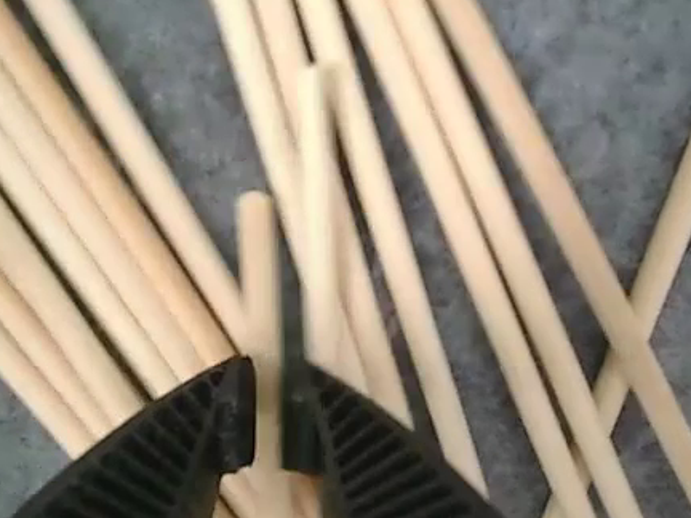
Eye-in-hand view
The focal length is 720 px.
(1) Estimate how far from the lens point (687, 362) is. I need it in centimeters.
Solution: 14.0 centimeters
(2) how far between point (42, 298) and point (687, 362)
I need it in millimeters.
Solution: 118 millimeters
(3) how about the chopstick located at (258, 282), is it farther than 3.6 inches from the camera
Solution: yes
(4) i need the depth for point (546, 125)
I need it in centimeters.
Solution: 12.5 centimeters
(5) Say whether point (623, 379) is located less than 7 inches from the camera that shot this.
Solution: yes
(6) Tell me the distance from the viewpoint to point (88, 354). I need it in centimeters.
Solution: 12.3 centimeters
